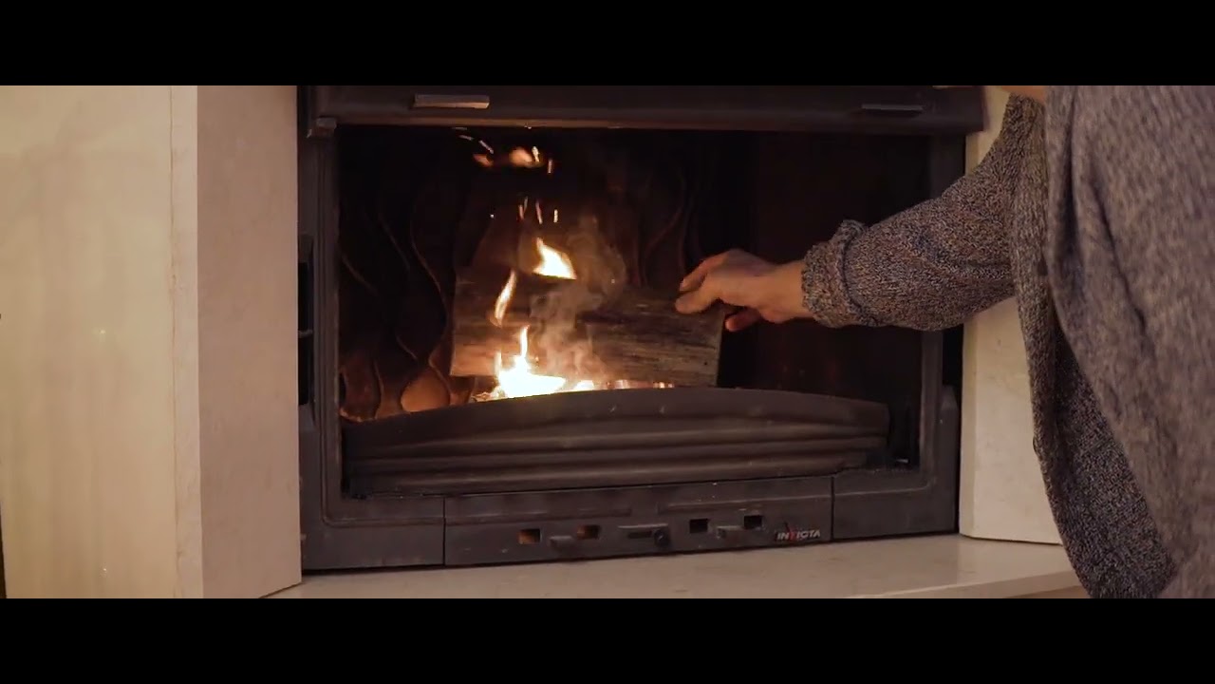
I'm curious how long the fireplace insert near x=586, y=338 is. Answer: approximately 2.4 ft
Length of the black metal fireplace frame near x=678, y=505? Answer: approximately 2.2 ft
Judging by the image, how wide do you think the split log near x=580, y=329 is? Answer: approximately 0.3 ft
